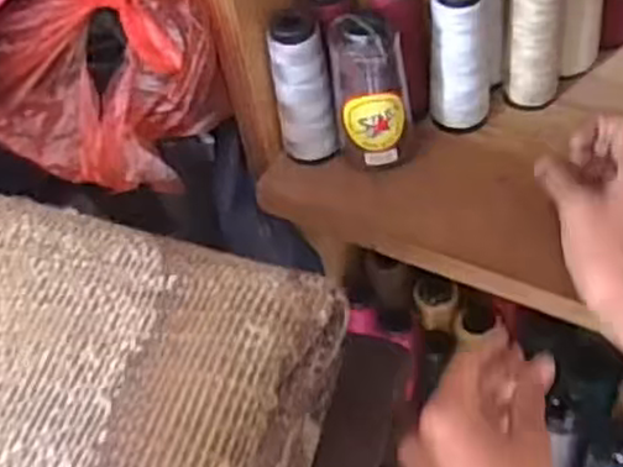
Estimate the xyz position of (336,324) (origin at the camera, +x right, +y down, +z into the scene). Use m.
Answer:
(0.013, 0.043, 0.418)

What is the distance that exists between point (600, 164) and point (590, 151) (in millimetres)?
18

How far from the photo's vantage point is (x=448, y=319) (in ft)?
2.622

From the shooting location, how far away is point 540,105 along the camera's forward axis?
2.090 ft

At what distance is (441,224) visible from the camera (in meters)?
0.570

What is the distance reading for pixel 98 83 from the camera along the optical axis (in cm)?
52.8

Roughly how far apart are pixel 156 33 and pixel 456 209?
0.734 feet

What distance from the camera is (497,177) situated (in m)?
0.594

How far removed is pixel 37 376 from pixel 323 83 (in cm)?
28.3

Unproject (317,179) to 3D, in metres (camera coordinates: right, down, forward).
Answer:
(0.005, -0.038, 0.609)

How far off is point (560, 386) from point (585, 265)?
275mm

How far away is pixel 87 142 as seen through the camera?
526 millimetres

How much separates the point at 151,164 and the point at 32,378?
0.162 meters

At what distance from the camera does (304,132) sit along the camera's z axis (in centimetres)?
61.8

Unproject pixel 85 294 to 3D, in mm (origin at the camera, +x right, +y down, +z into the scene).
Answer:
(-104, 28, 410)

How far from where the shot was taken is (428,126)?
636mm

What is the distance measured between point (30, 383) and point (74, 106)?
205 millimetres

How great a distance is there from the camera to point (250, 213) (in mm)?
651
